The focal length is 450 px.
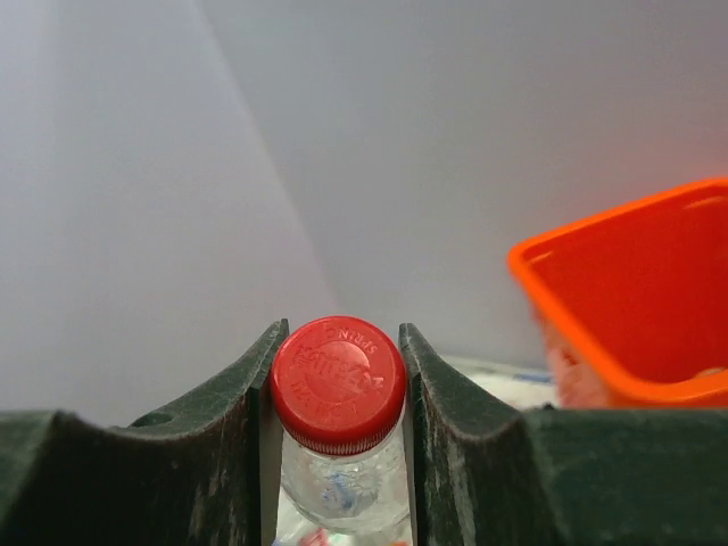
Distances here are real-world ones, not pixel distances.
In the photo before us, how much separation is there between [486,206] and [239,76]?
55.9 centimetres

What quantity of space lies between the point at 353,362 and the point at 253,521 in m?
0.037

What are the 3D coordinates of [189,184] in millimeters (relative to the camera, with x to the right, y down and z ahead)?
(-325, -167, 811)

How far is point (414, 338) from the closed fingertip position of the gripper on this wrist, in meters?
0.028

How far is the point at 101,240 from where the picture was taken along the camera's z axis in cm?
70.0

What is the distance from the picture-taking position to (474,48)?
2.030ft

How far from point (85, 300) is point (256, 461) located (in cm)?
72.8

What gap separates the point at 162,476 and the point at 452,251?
0.815 m

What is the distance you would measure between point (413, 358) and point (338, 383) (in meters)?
0.021

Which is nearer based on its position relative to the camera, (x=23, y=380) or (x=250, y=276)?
(x=23, y=380)

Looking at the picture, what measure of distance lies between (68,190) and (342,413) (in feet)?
2.417

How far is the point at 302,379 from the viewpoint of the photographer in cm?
10.0

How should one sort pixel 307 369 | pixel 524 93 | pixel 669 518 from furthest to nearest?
1. pixel 524 93
2. pixel 307 369
3. pixel 669 518

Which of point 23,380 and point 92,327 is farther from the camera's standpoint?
point 92,327

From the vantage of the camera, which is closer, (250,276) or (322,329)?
(322,329)

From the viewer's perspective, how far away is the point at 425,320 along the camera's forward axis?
3.250 feet

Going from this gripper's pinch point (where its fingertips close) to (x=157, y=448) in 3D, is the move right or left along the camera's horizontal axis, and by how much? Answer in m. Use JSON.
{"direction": "left", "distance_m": 0.017}

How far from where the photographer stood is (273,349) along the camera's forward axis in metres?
0.118

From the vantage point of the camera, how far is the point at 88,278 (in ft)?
2.248

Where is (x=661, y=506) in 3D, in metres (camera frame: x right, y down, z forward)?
(0.020, 0.016, 0.030)

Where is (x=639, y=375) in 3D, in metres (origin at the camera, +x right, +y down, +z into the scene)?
(0.404, 0.148, 0.654)

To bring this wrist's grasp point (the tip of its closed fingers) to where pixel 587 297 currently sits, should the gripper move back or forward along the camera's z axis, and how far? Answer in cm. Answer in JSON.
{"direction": "forward", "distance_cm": 44.0}

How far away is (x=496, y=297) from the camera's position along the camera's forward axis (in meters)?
0.842

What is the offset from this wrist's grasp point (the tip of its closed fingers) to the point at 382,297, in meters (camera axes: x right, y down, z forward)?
(0.041, 0.029, 0.879)

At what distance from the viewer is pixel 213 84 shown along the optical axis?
842 millimetres

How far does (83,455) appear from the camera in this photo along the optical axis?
1.59 inches

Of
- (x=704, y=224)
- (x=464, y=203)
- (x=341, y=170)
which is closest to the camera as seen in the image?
(x=704, y=224)
